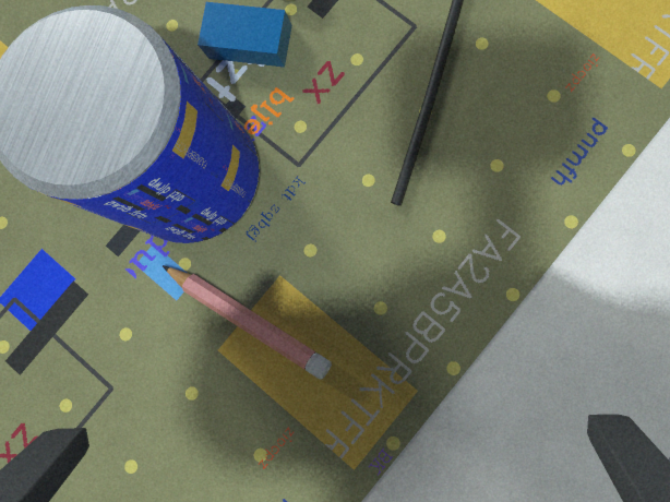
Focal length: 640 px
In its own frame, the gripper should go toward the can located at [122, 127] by 85 mm left and 42 mm up.
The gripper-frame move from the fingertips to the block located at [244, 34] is 64 mm left, 79 mm up and 250 mm forward.
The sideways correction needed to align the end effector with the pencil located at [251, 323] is 58 mm left.
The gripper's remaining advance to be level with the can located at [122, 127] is 132 mm.
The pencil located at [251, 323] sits 318 mm from the camera.
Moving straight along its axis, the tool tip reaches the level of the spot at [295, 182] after 232 mm.
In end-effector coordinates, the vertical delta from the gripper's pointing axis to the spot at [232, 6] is 94 mm up.
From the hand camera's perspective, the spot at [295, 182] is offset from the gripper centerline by 5 mm up.
